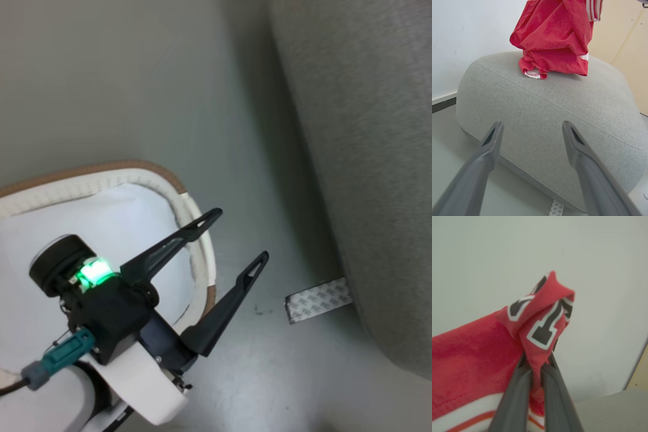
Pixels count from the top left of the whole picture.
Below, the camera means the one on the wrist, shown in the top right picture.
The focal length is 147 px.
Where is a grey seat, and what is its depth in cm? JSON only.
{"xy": [552, 114], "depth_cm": 33.9}
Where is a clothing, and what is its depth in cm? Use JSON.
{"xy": [556, 39], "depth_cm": 34.9}
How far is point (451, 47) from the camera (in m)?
0.55
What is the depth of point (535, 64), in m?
0.39
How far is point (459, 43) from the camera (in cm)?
57.5
